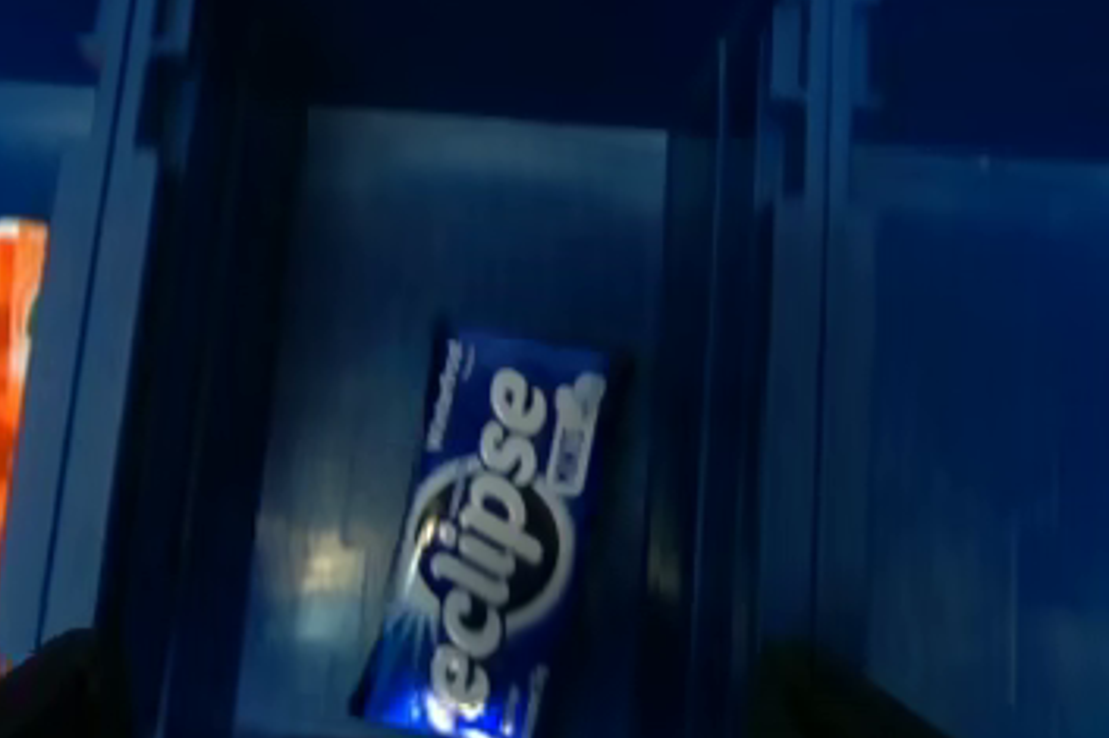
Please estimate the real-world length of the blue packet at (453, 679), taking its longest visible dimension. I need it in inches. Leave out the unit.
2.9

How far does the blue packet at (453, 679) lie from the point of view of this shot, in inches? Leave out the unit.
7.1

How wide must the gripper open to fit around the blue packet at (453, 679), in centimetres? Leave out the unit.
3.1

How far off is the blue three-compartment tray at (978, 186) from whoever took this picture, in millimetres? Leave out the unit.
218

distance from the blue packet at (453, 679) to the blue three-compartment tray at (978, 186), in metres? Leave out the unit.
0.149

